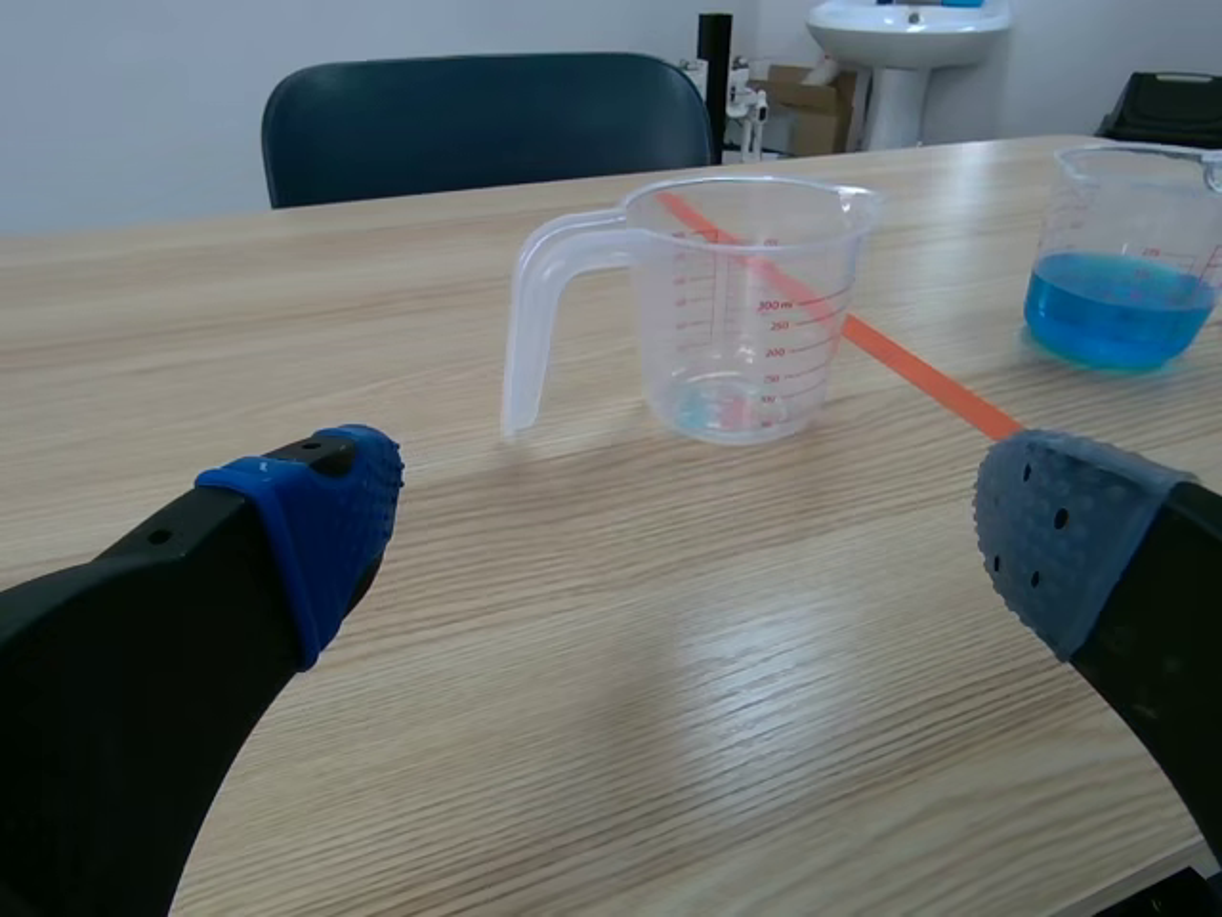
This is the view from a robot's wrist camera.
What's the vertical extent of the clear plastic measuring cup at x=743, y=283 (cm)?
I'd say 8.6 cm.
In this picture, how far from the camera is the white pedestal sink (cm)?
About 195.0 cm from the camera.
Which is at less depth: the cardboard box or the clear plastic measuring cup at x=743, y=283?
The clear plastic measuring cup is in front.
